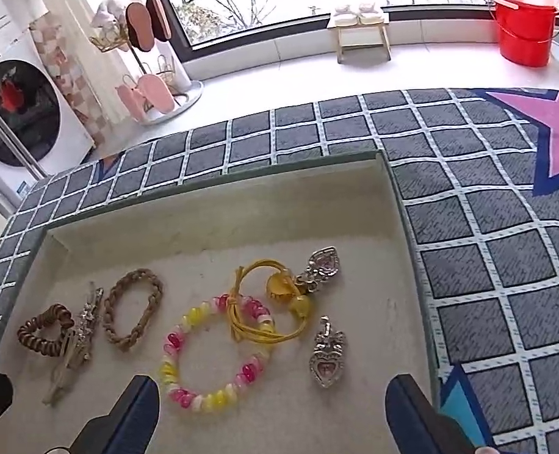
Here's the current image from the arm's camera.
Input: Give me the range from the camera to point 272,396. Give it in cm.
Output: Approx. 18 centimeters.
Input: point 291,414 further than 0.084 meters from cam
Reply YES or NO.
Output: YES.
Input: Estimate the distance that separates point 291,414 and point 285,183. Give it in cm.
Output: Approx. 14 centimeters.
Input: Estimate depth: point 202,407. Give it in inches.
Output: Approx. 7 inches.
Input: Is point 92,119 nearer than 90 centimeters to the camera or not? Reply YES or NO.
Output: NO.
